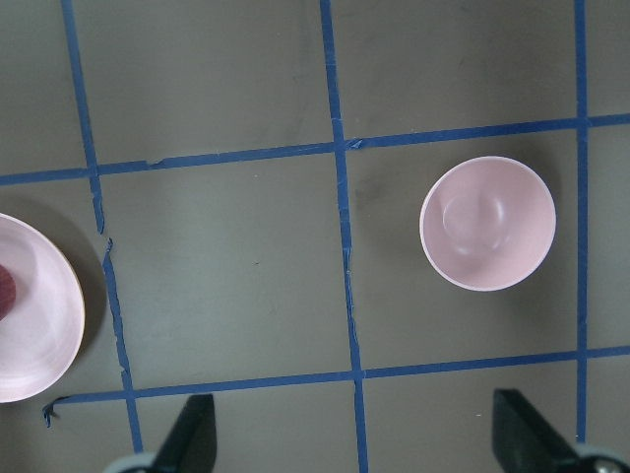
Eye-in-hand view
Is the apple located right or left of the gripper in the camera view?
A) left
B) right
A
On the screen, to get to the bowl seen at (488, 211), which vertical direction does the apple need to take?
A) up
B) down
A
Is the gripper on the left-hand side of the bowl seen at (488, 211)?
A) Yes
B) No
A
